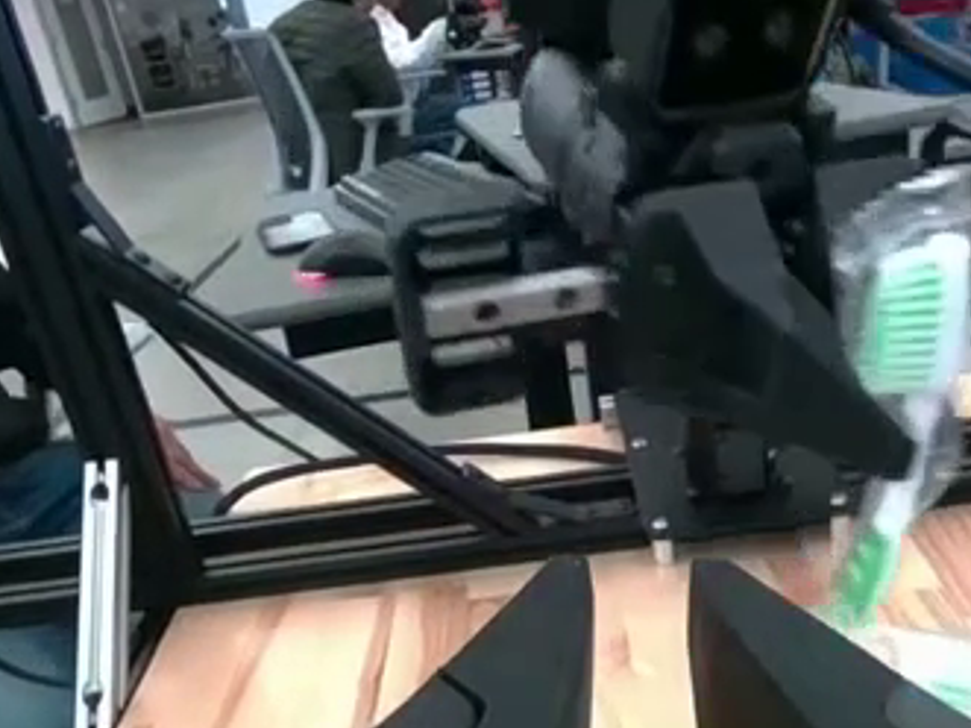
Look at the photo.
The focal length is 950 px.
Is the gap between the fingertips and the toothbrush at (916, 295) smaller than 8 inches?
yep
